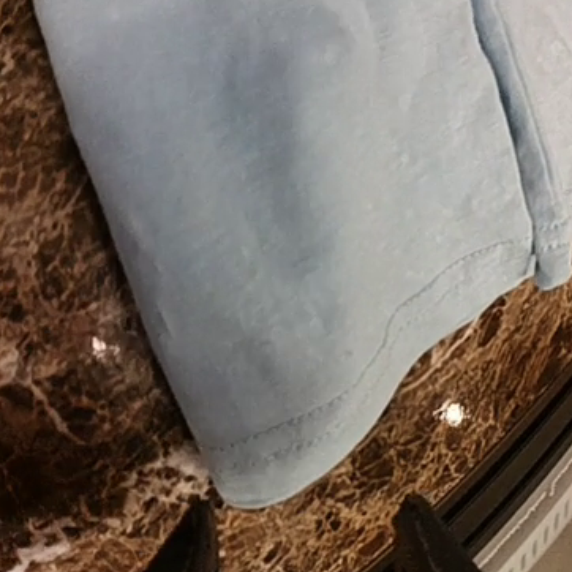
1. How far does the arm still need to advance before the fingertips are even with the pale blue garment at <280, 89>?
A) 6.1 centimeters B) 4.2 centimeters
B)
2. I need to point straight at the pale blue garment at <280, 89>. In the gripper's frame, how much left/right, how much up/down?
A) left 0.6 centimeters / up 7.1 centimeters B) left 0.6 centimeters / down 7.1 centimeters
A)
